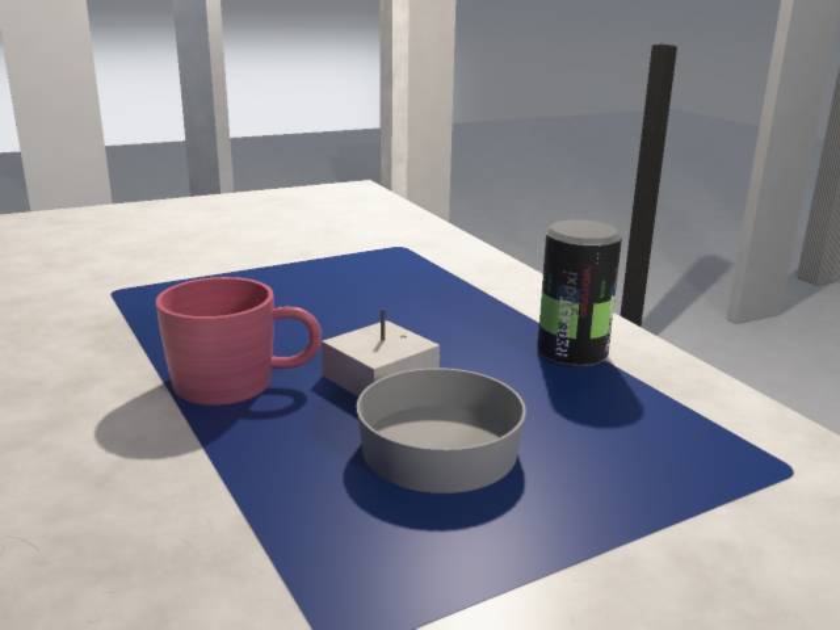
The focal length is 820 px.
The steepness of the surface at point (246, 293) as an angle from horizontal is 88°.
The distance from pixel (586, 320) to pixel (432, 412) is 17.0 cm.
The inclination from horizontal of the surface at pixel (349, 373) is 90°.
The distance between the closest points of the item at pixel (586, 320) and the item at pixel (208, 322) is 20.3 cm.
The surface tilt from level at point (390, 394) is 84°.
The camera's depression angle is 22°.
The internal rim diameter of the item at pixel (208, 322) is 8.7 cm.
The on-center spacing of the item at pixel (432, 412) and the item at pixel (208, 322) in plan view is 21.1 cm.
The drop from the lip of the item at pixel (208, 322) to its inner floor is 7.2 cm.
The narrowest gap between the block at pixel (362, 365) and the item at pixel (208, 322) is 0.8 cm.
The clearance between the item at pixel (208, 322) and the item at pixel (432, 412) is 8.0 cm.
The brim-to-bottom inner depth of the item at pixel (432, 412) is 3.1 cm.
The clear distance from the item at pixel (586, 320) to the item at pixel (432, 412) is 11.9 cm.
